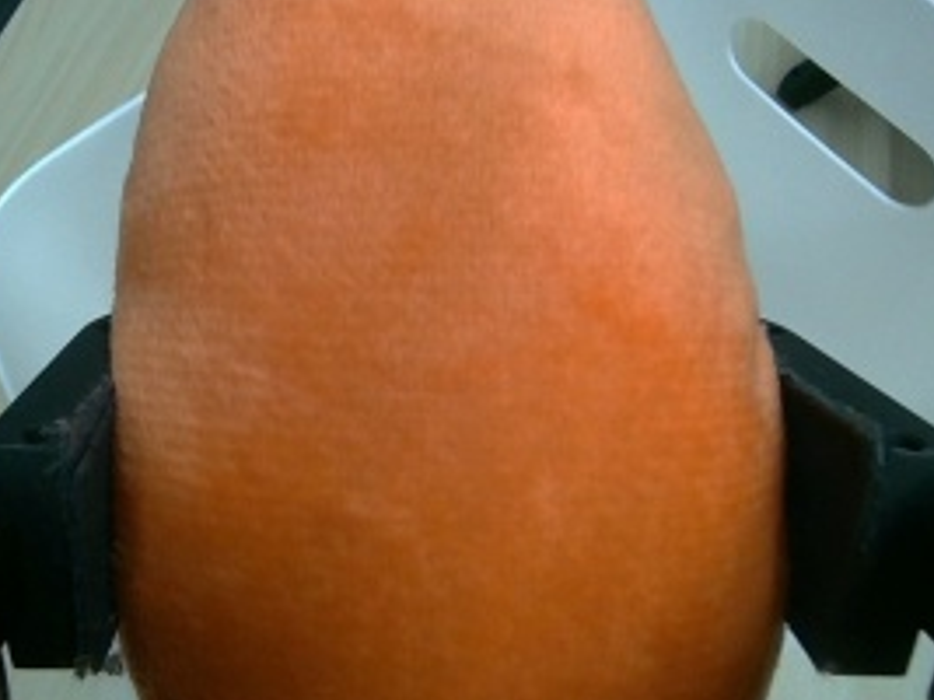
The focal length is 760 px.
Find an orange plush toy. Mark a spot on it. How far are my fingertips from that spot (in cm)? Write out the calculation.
Where the fingertips would meet: pixel (425, 355), depth ~ 11.4 cm
Orange plush toy: pixel (449, 484), depth ~ 6.4 cm
Forward = object depth - fingertip depth = 6.4 - 11.4 = -5.0 cm
Right of the fingertips ~ -0.2 cm
Down from the fingertips ~ 0.8 cm
Straight-line distance = sqrt(forward**2 + right**2 + down**2) = sqrt((-5.0)**2 + (-0.2)**2 + 0.8**2) = 5.1 cm
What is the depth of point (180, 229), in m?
0.070
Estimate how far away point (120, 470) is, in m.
0.074
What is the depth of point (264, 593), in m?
0.065
